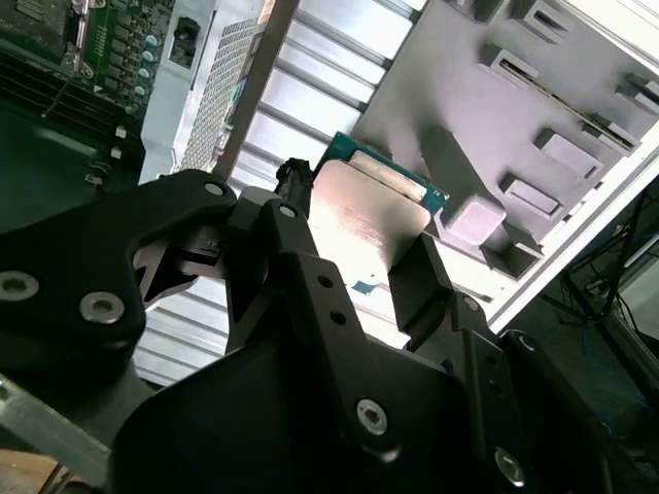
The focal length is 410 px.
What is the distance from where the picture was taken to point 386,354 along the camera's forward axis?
0.088 meters

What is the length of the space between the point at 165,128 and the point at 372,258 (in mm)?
119

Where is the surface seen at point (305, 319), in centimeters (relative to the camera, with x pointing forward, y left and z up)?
(7.9, 0.4, -1.5)

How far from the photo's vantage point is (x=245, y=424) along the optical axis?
6.3 centimetres

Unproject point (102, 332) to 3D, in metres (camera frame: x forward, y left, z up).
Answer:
(0.061, 0.034, -0.014)

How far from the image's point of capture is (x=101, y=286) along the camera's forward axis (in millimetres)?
68

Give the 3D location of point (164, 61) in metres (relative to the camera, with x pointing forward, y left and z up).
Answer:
(0.180, 0.073, 0.081)

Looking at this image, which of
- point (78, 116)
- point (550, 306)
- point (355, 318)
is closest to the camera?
point (355, 318)

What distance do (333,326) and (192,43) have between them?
154 mm

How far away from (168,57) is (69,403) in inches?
6.42

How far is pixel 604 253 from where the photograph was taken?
130.5 centimetres

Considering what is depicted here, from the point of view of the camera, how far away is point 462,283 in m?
0.448

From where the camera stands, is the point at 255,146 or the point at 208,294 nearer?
the point at 255,146

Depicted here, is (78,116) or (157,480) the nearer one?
(157,480)

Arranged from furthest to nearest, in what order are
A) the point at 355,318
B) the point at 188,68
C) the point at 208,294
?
the point at 208,294 → the point at 188,68 → the point at 355,318

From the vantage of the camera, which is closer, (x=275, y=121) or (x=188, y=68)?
(x=188, y=68)

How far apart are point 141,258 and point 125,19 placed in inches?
11.69

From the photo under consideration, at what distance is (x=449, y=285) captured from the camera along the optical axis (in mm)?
131

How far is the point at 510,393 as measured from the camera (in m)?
0.087

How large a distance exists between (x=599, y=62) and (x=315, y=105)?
0.229 metres

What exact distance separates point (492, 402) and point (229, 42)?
0.701ft

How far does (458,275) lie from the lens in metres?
0.443

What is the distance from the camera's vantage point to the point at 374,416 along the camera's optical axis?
6.6 cm
